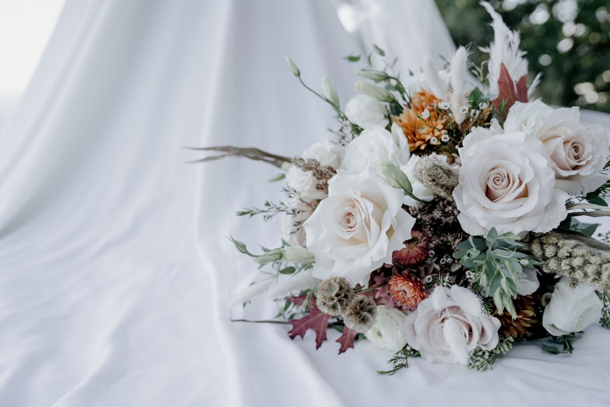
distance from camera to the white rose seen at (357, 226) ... 47.4 cm
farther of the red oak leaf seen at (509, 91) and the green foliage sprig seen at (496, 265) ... the red oak leaf
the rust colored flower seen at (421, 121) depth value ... 54.9 cm
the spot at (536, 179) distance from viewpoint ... 43.5 cm
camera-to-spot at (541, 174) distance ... 43.3 cm
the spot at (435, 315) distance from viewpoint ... 49.3 cm
